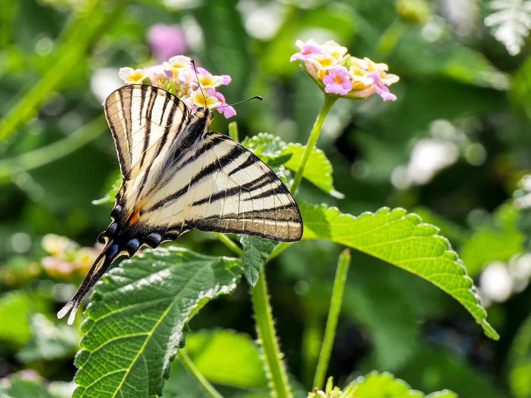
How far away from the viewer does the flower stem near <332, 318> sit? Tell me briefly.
It's roughly 23.3 centimeters from the lens.
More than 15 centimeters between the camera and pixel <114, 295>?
Yes.
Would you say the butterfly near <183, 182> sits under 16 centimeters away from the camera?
No.
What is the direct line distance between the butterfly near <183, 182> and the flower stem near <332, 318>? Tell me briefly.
I get 5.6 centimeters.
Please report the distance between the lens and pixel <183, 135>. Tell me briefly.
It's about 23.7 centimeters away.
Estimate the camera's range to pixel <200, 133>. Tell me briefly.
23.5 centimeters.
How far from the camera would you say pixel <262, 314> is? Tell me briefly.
Estimated at 22.6 centimeters.
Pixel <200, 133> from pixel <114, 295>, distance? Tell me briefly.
About 5.2 centimeters apart.
